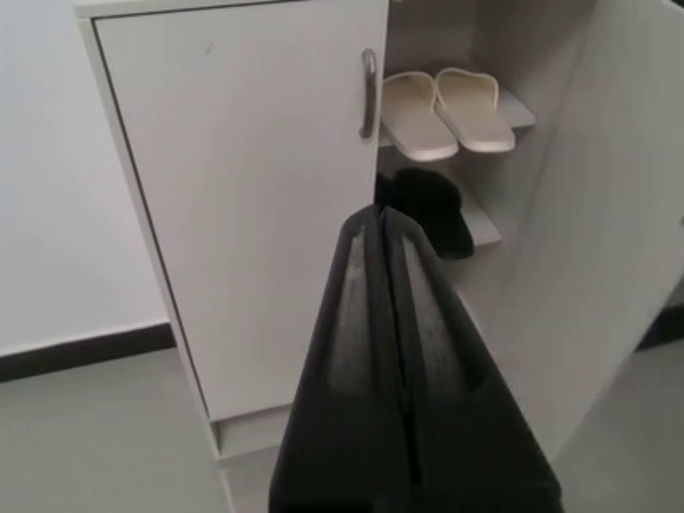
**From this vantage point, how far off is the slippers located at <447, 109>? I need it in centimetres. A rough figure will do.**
~67 cm

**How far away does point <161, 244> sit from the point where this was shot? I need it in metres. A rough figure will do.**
~0.56 m

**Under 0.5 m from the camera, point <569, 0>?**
no

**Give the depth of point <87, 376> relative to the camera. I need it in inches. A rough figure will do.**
~41 in

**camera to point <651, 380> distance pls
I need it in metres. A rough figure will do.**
~1.12 m

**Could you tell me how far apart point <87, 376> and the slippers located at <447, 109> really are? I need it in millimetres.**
~821 mm

